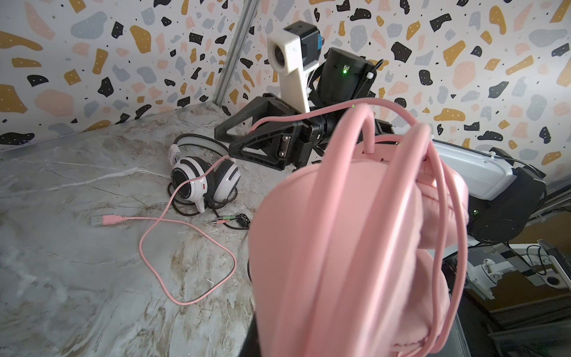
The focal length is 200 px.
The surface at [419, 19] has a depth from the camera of 538 mm.
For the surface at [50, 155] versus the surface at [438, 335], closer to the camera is the surface at [438, 335].
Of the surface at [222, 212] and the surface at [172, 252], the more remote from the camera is the surface at [222, 212].
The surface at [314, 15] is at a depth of 604 mm.
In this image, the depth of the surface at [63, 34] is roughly 334 mm.
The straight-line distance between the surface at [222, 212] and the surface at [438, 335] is 469 mm.
